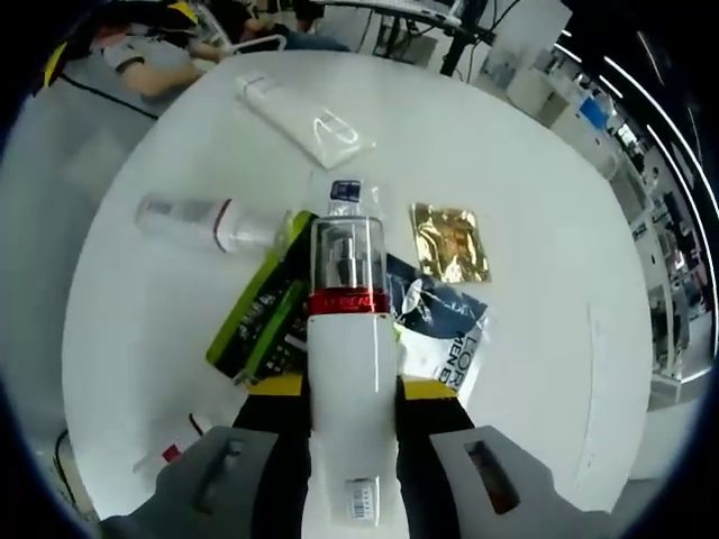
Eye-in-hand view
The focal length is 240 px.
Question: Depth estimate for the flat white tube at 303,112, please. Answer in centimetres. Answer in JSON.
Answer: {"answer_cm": 18}

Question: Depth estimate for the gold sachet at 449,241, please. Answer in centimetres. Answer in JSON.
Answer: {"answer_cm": 17}

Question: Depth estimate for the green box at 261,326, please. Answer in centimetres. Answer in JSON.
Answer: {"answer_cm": 13}

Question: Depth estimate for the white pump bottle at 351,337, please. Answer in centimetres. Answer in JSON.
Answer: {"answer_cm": 9}

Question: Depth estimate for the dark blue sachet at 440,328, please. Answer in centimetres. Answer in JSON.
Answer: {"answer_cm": 14}

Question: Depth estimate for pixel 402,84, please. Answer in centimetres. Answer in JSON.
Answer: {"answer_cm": 27}

